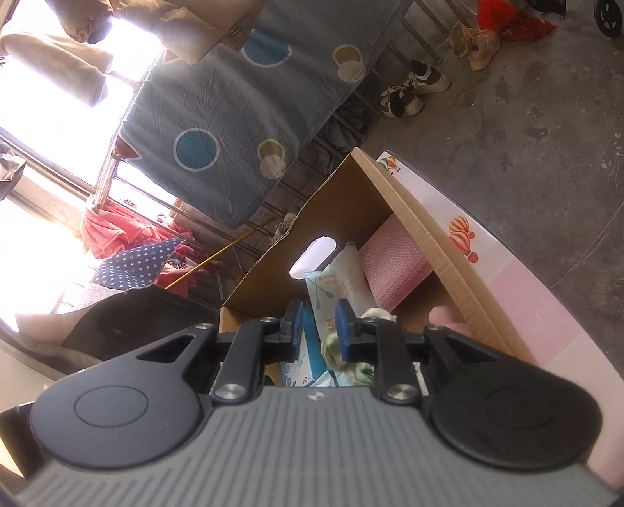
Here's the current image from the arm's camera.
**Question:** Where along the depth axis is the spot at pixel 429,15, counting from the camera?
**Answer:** Along the camera's viewing axis, the spot at pixel 429,15 is 105.6 centimetres out.

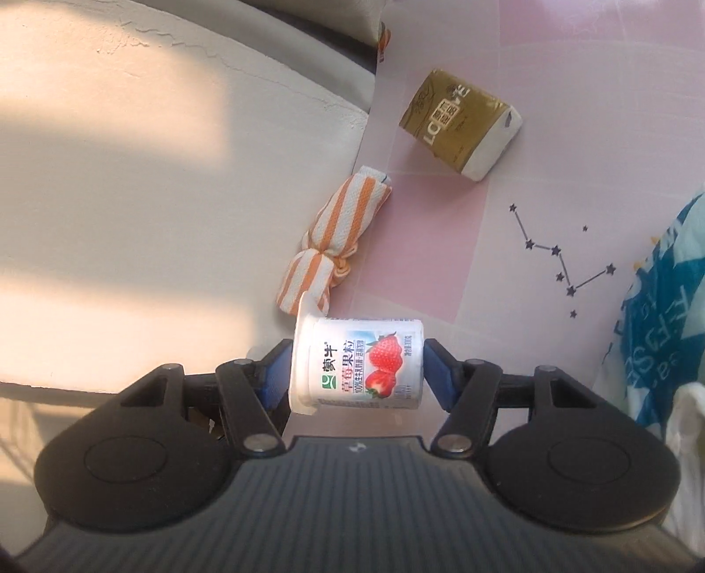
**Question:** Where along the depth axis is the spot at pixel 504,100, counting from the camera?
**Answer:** Along the camera's viewing axis, the spot at pixel 504,100 is 18.3 centimetres out.

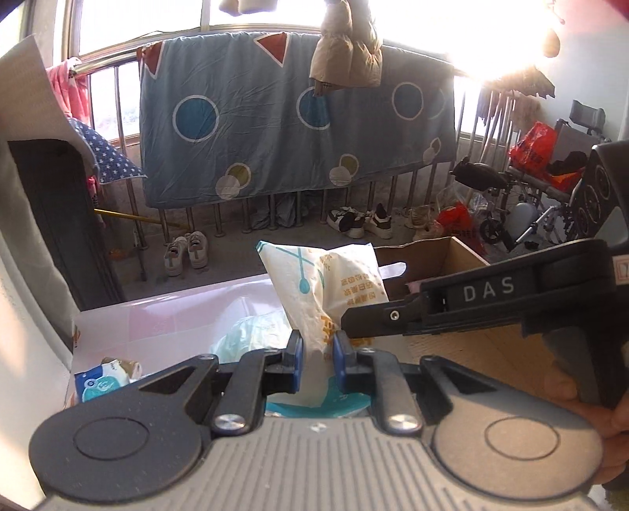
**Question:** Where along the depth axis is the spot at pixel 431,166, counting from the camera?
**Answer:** Along the camera's viewing axis, the spot at pixel 431,166 is 173.3 centimetres out.

